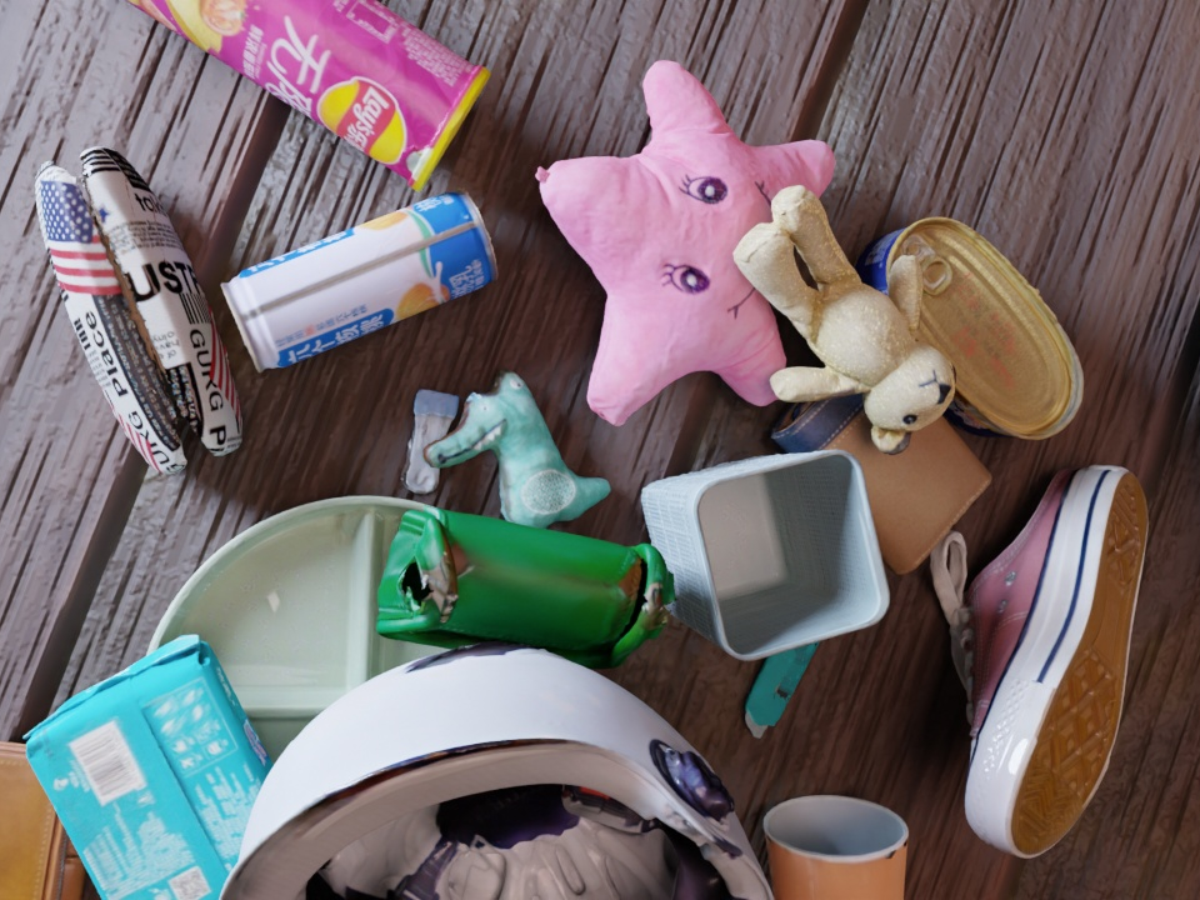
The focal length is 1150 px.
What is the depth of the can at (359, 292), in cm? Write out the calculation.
Opposite edges: (237, 327), (486, 227)
Physical span: about 13.9 cm
Apparent span = sqrt((486 - 237)^2 + (327 - 227)^2) = 268 px
Distance = focal length * physical span / apparent span = 1150 * 13.9 / 268 = 59.6 cm
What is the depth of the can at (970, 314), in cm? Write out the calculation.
Opposite edges: (911, 223), (1051, 436)
Physical span: about 14.8 cm
Apparent span = sqrt((1051 - 911)^2 + (436 - 223)^2) = 255 px
Distance = focal length * physical span / apparent span = 1150 * 14.8 / 255 = 66.7 cm
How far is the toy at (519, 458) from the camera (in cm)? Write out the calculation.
Opposite edges: (468, 395), (572, 520)
Physical span: about 8.8 cm
Apparent span = sqrt((572 - 468)^2 + (520 - 395)^2) = 163 px
Distance = focal length * physical span / apparent span = 1150 * 8.8 / 163 = 62.1 cm
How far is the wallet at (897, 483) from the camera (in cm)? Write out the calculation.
Opposite edges: (792, 405), (928, 556)
Physical span: about 11.7 cm
Apparent span = sqrt((928 - 792)^2 + (556 - 405)^2) = 203 px
Distance = focal length * physical span / apparent span = 1150 * 11.7 / 203 = 66.3 cm
